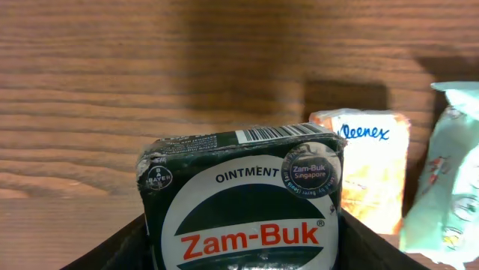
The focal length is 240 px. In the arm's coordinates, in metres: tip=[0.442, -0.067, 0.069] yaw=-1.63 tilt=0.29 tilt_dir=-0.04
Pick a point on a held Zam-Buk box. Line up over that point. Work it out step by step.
Held Zam-Buk box: at (243, 202)
Where the gripper would land: (239, 221)
Gap right in the picture ≈ 0.001 m
Gap up in the picture ≈ 0.019 m
Picture right, in the arm's axes = (cos(yaw), sin(yaw)) = (cos(-1.63), sin(-1.63)) = (-0.059, -0.998)
Picture up, in the arm's axes = (-sin(yaw), cos(yaw)) = (0.998, -0.059)
Move = gap right * picture right + gap up * picture up = 0.001 * (-0.059, -0.998) + 0.019 * (0.998, -0.059) = (0.019, -0.002) m
Goal = tip + move = (0.442, -0.067) + (0.019, -0.002) = (0.461, -0.069) m
Distance to move = sqrt(0.019^2 + (-0.002)^2) = 0.019 m
Lined up before the move (within 0.02 m)? 0.019 < 0.02, so yes
